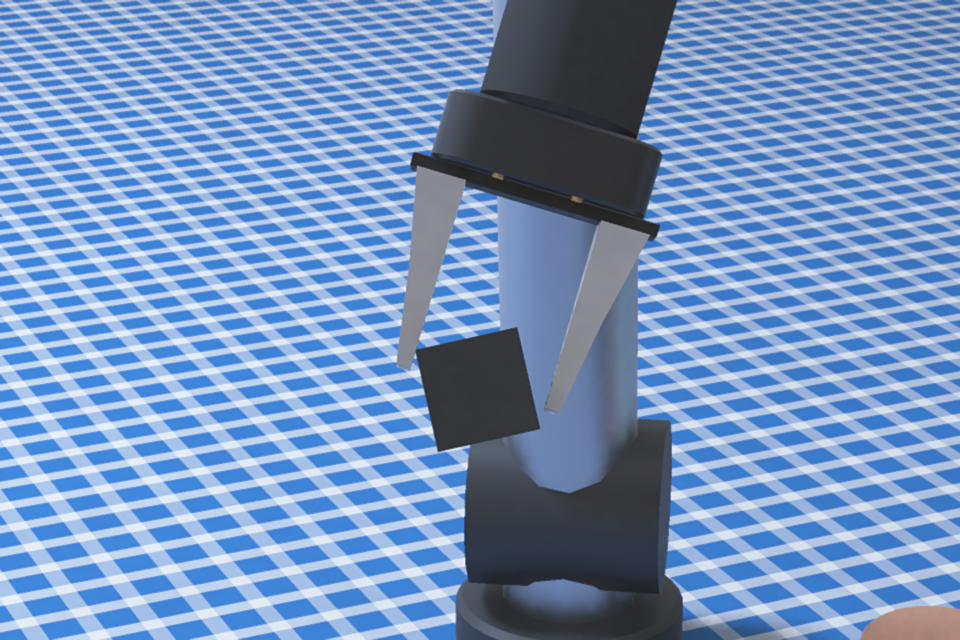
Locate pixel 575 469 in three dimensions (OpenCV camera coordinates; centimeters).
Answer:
(5.3, 8.3, 156.2)

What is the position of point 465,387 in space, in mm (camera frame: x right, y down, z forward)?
(-6, 28, 1165)

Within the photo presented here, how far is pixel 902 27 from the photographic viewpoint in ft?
9.768

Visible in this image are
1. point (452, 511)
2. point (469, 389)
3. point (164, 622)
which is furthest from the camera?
point (452, 511)

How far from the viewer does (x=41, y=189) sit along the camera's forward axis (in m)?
2.463

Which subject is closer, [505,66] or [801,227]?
[505,66]

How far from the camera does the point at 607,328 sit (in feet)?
5.004

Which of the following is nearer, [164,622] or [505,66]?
[505,66]

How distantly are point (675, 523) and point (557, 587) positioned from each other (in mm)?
232

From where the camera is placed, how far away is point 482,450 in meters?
1.584

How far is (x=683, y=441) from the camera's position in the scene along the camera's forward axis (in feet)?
6.356

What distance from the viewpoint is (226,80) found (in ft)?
9.150

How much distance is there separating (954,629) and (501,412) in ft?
1.704

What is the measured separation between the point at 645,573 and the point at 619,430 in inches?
3.26

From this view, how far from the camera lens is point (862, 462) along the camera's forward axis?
1.903 meters

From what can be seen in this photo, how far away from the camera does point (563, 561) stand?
5.183 ft

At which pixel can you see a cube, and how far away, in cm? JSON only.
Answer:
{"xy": [477, 389], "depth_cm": 116.5}

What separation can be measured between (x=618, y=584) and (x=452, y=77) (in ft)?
4.175
